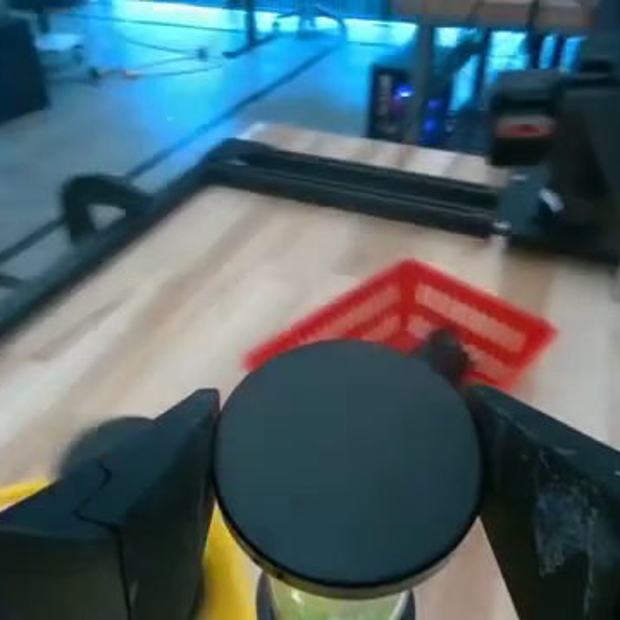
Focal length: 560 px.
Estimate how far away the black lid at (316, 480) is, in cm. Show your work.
Real size ≈ 4.2 cm
Opposite edges: (216, 480), (481, 480)
Size in pixels = 481 - 216 = 265 px
Depth = focal length · real size / size in pixels = 560 · 4.2 / 265 = 8.9 cm
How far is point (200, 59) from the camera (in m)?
4.182
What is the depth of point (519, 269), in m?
0.473
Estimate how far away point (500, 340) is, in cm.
35.3
